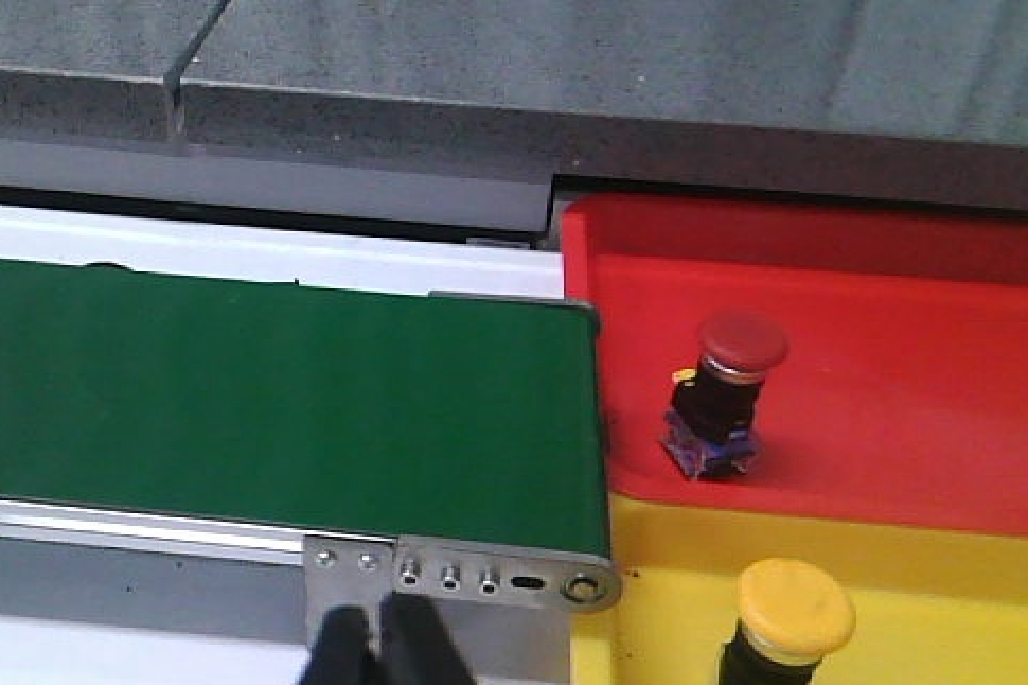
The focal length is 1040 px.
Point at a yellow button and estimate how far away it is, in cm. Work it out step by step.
Location: (795, 609)
Opposite edges: (740, 608), (853, 608)
Apparent span = 853 - 740 = 113 px
True span ≈ 3.5 cm
Depth = focal length × true span / apparent span = 1040 × 3.5 / 113 = 32.2 cm
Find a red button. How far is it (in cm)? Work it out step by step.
Location: (745, 340)
Opposite edges: (700, 341), (787, 341)
Apparent span = 787 - 700 = 87 px
True span ≈ 3.5 cm
Depth = focal length × true span / apparent span = 1040 × 3.5 / 87 = 41.8 cm
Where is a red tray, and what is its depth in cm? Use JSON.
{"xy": [906, 412], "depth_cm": 52.6}
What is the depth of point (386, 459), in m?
0.403
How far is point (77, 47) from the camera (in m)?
0.625
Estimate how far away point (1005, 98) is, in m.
0.593
